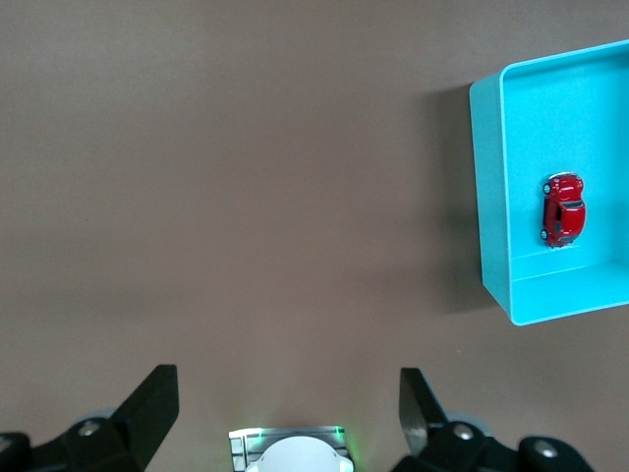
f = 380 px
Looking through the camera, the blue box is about 20.3 in away.
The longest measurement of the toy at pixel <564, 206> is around 4.2 in.
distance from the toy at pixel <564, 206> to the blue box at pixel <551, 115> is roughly 5.0 in
